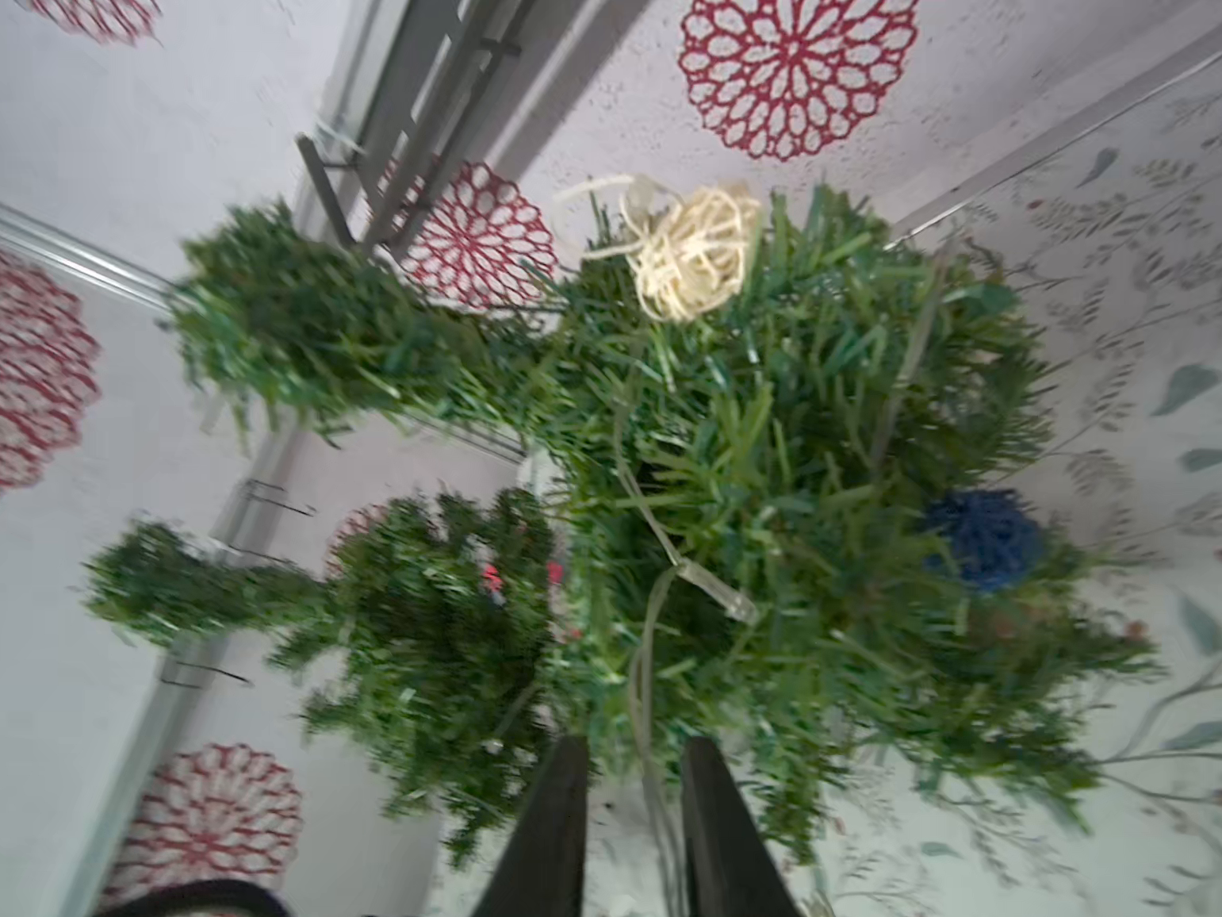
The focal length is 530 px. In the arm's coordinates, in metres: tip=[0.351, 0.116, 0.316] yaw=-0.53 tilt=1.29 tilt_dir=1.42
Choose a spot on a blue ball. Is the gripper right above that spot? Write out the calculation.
Blue ball: pixel (993, 537)
Where the gripper would land: (1151, 852)
Gap right in the image ≈ 0.044 m (as if seen from straight overhead; perspective puts the point's pixel left of the landing spot)
Gap up in the image ≈ 0.057 m
Image right, in the arm's axes = (cos(yaw), sin(yaw)) = (cos(-0.53), sin(-0.53)) = (0.863, -0.506)
Image up, in the arm's axes = (-sin(yaw), cos(yaw)) = (0.506, 0.863)
Move = gap right × image right + gap up × image up = 0.044 × (0.863, -0.506) + 0.057 × (0.506, 0.863) = (0.067, 0.027) m
New position = tip + move = (0.351, 0.116) + (0.067, 0.027) = (0.418, 0.143) m
Length of the move = √(0.067² + 0.027²) = 0.072 m
Lined up (within 0.02 m)? 0.072 ≥ 0.02, so no
